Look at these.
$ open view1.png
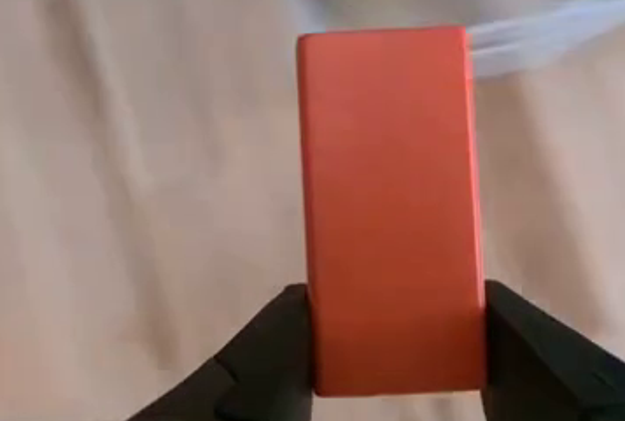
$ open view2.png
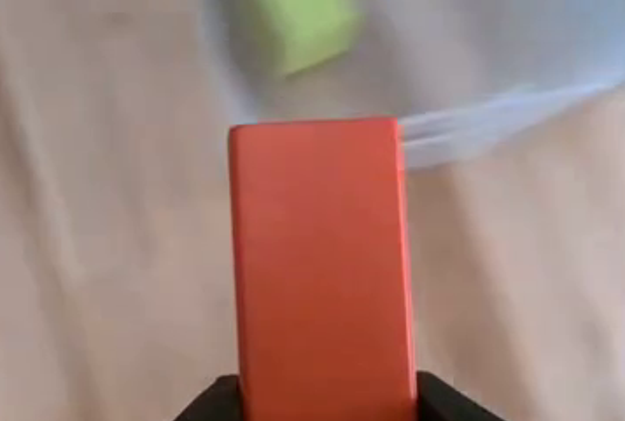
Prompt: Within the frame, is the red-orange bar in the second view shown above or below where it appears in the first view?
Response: Below.

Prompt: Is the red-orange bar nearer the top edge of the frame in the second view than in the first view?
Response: No.

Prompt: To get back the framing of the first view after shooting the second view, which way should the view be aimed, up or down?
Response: Down.

